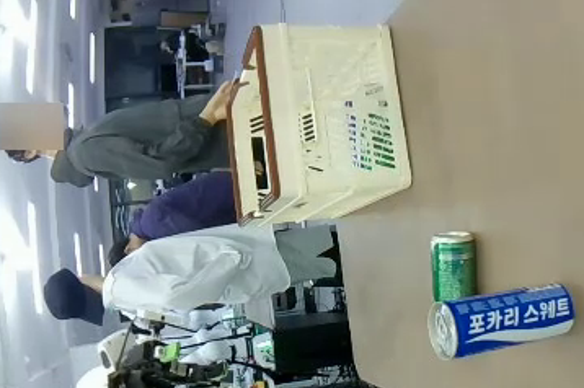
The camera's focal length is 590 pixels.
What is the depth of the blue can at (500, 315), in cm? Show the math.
Real span ≈ 4.8 cm
Edges: (497, 293), (506, 346)
Span in the image = √((506 − 497)² + (346 − 293)²) = 54 px
Depth = focal length × real span / span in the image = 590 × 4.8 / 54 = 52.4 cm
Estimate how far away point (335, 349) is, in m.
3.261
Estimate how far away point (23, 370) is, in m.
3.837
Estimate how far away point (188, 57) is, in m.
5.621
